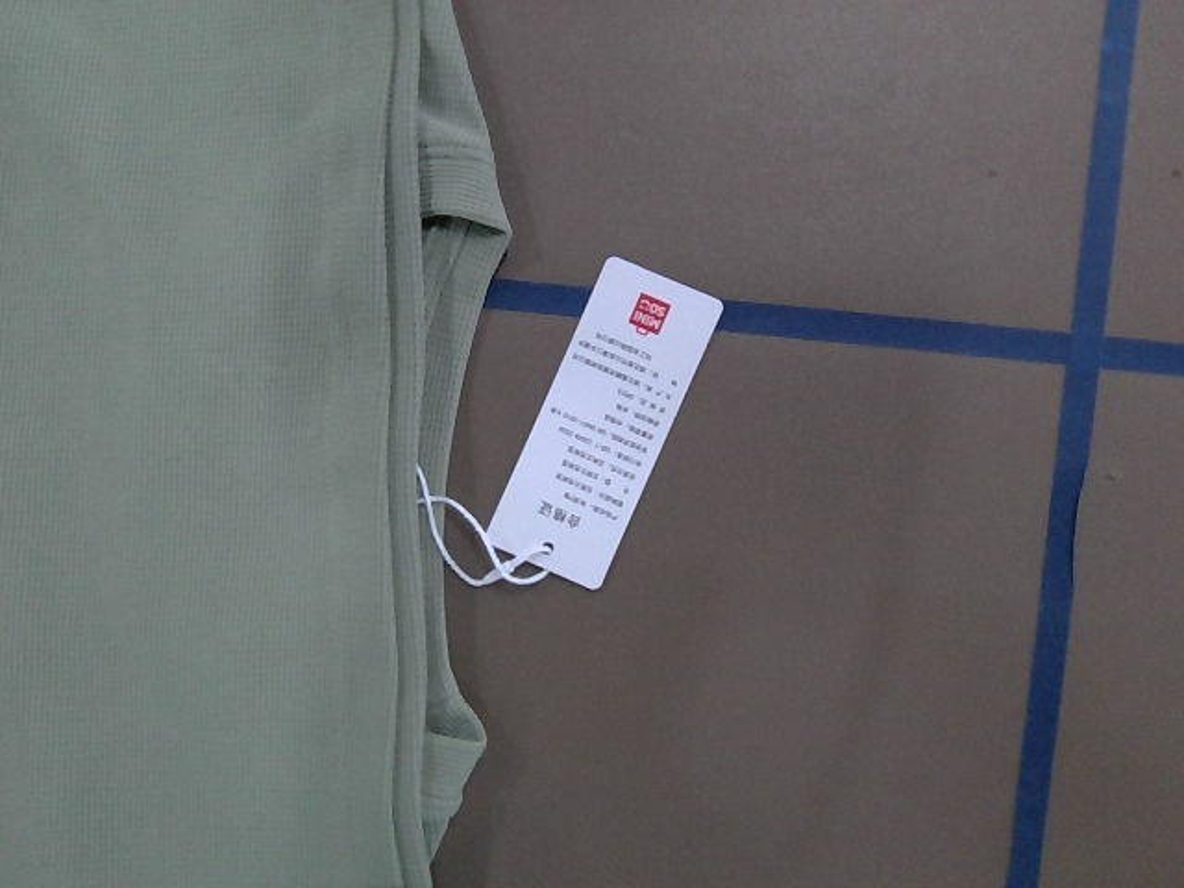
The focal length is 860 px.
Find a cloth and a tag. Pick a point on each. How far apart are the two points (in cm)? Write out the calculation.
Cloth: pixel (256, 232), depth ≈ 27.6 cm
Tag: pixel (642, 333), depth ≈ 27.0 cm
Offset in the image plane ≈ 12.9 cm
Depth offset = 27.6 - 27.0 = 0.6 cm
Total distance = √(offset in the image plane² + depth offset²) = √(12.9² + 0.6²) = 12.9 cm
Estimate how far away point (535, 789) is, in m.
0.271
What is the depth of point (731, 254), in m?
0.269
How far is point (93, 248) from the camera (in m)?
0.279
